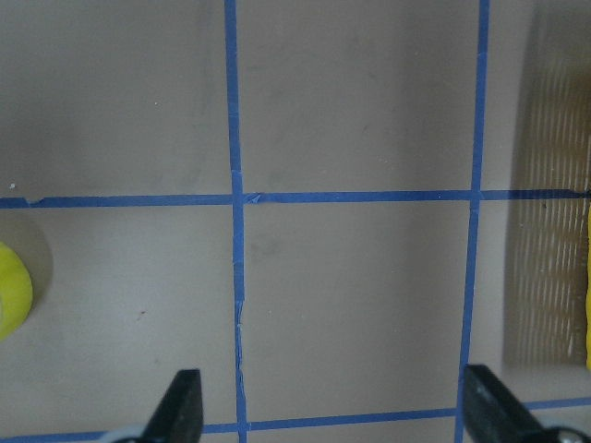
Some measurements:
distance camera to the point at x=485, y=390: 12.8 cm
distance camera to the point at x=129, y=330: 41.4 cm
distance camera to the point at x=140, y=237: 40.1 cm
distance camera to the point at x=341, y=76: 39.6 cm
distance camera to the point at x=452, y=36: 40.2 cm
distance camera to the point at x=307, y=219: 41.5 cm
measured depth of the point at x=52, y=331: 40.6 cm
